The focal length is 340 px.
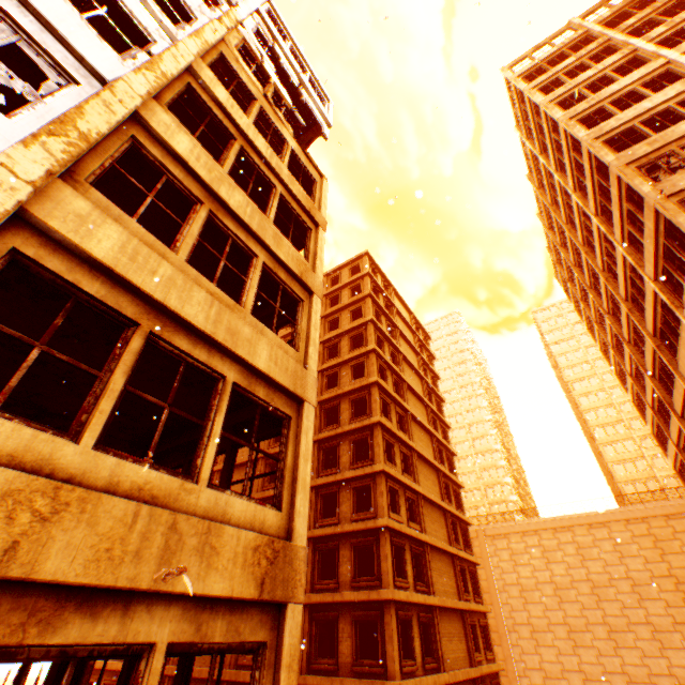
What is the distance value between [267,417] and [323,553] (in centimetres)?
2203

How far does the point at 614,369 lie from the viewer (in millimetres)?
32656

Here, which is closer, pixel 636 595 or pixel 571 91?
pixel 571 91

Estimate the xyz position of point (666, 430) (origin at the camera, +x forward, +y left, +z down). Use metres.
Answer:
(25.05, -23.68, 6.46)

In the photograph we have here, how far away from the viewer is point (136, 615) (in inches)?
124

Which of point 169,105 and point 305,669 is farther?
point 305,669

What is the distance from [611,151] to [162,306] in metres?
21.3

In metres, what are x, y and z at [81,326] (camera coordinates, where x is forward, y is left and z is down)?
(5.26, 4.00, -0.24)

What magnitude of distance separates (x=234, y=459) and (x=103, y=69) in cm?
678

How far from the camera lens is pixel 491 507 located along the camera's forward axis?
59094mm

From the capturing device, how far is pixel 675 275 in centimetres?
1478

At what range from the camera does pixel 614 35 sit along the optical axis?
20969 mm

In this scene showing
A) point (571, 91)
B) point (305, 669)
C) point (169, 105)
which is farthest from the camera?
point (571, 91)

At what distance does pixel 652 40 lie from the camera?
1906cm

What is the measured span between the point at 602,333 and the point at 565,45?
22684 millimetres

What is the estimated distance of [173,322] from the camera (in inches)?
185

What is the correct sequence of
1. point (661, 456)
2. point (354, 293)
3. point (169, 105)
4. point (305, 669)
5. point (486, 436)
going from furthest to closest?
point (486, 436) → point (661, 456) → point (354, 293) → point (305, 669) → point (169, 105)

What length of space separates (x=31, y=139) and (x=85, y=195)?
676mm

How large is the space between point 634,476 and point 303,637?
56.3m

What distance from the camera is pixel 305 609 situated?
18016 mm

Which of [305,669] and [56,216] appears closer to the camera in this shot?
[56,216]

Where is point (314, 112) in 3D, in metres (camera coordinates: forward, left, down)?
(15.24, 1.26, -10.22)

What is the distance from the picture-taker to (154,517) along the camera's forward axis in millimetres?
3471
